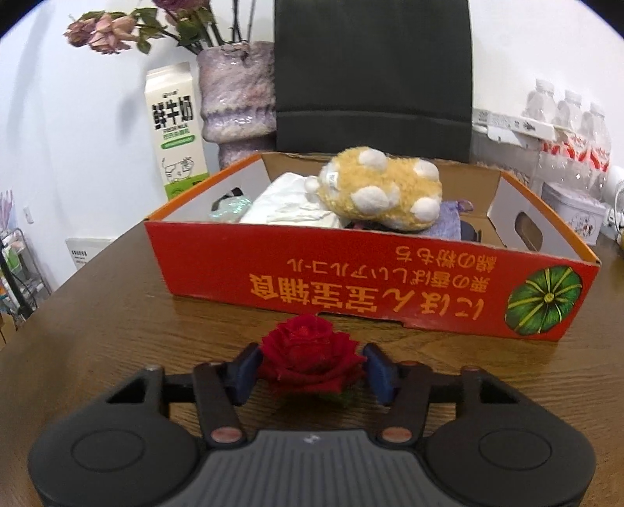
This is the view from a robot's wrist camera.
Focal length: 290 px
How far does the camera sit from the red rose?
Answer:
12.8 cm
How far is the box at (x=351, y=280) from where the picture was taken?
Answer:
17.1 cm
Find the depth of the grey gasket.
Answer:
I can't spot any grey gasket.
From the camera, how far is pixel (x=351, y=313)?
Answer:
18.8 cm
